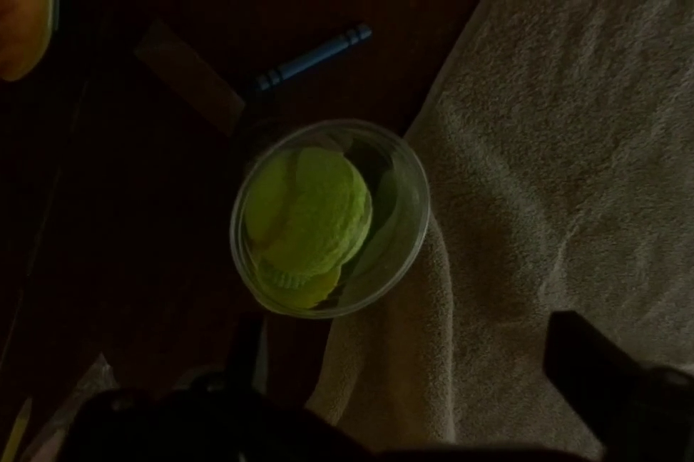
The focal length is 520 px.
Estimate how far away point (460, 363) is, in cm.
46.7
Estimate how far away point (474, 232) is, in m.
0.396
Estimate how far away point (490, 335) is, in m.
0.461
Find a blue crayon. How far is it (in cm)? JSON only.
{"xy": [356, 34], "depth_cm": 30.7}
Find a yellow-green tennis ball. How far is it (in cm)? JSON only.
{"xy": [309, 197], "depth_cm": 23.4}
